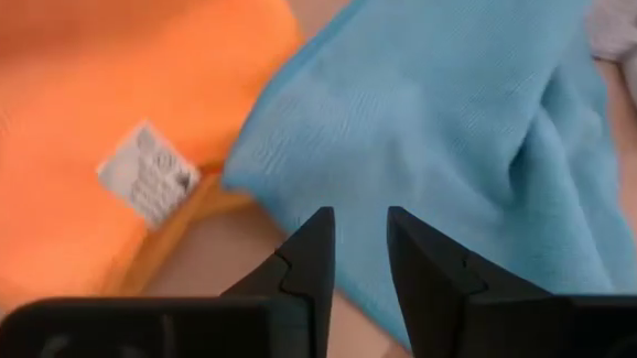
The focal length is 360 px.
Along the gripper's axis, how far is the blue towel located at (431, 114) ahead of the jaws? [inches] Estimated 2.8 inches.
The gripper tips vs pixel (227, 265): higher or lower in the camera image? In the camera image, the gripper tips appear higher than pixel (227, 265).
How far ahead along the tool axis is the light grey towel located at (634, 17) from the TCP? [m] Still 0.209 meters.
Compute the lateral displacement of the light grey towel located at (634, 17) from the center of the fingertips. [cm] Roughly 23.2 centimeters to the right.
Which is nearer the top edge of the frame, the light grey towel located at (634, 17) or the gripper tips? The light grey towel located at (634, 17) is nearer the top of the frame than the gripper tips.
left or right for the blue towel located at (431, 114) Hmm, right.
